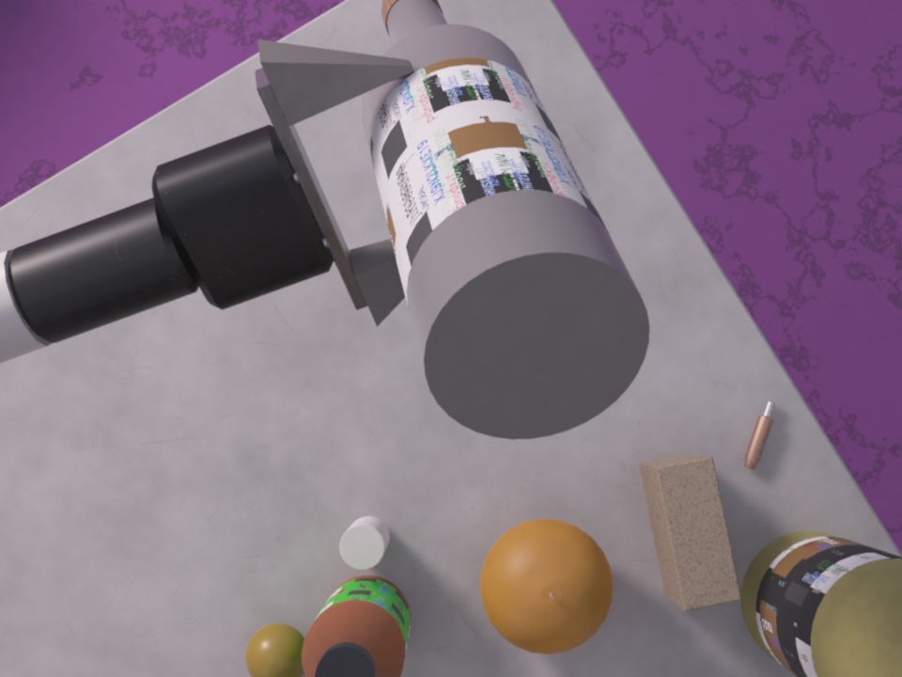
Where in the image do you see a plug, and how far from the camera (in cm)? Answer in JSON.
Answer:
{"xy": [759, 436], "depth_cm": 79.9}

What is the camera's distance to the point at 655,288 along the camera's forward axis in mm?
814

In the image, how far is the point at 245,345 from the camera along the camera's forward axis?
0.811m

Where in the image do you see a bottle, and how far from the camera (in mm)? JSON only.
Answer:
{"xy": [496, 237], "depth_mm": 401}

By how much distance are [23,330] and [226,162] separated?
0.112 m

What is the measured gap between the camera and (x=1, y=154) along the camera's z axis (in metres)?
1.430

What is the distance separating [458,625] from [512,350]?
43.0 centimetres

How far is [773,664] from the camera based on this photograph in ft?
2.625

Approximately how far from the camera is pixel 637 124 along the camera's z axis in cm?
143.4

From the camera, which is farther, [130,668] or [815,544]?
[130,668]

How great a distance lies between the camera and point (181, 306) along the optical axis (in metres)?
0.813

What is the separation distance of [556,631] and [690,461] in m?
0.127

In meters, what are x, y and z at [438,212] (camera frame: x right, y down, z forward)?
(-0.004, -0.043, 0.429)

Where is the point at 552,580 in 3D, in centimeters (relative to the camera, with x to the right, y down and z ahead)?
(5.9, 14.1, 72.9)

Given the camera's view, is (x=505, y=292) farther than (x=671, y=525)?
No

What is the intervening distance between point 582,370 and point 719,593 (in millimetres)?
363

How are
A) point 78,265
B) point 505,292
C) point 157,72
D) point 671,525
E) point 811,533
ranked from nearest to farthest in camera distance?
point 505,292 → point 78,265 → point 671,525 → point 811,533 → point 157,72

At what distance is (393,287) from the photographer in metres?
0.559

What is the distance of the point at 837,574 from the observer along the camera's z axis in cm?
65.8
